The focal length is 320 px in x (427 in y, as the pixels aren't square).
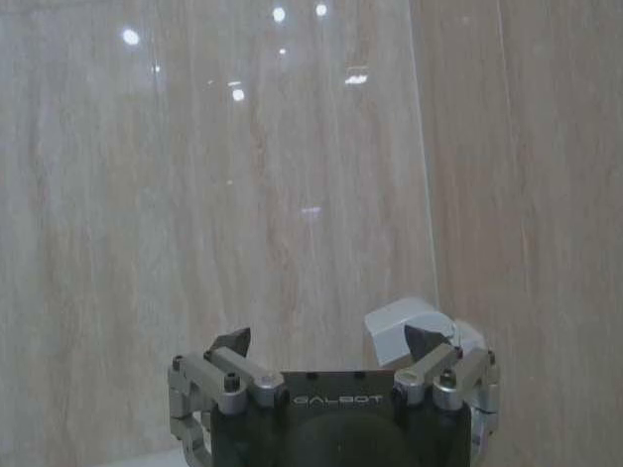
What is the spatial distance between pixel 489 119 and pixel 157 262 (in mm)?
552

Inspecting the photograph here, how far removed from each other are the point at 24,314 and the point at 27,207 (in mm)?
146

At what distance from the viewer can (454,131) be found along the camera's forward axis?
476 millimetres

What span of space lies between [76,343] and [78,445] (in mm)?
133

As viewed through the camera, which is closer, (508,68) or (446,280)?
(508,68)

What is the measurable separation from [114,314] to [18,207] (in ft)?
0.777

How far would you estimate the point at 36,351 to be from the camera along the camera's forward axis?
58.0 centimetres

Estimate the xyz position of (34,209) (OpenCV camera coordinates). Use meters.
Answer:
(-0.509, -0.033, 0.600)

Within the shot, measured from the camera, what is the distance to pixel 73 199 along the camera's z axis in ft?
1.964

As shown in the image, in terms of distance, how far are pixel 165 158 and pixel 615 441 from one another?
25.96 inches

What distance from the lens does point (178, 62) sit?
2.009 feet

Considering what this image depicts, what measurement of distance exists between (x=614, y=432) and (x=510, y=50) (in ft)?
0.935

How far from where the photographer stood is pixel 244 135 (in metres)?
0.597

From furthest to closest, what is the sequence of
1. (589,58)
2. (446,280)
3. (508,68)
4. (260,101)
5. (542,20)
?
1. (260,101)
2. (446,280)
3. (508,68)
4. (542,20)
5. (589,58)

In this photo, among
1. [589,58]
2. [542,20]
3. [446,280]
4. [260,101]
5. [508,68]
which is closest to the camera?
[589,58]

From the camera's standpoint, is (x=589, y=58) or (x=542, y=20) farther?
(x=542, y=20)

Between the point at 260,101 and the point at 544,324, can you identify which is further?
the point at 260,101

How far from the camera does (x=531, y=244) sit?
1.082ft

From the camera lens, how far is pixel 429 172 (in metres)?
0.576

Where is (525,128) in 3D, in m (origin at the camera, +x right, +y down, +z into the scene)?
(0.221, -0.081, 0.328)

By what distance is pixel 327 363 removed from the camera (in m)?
0.563

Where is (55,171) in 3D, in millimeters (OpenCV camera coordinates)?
(-474, -87, 604)

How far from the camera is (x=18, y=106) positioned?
0.615 metres
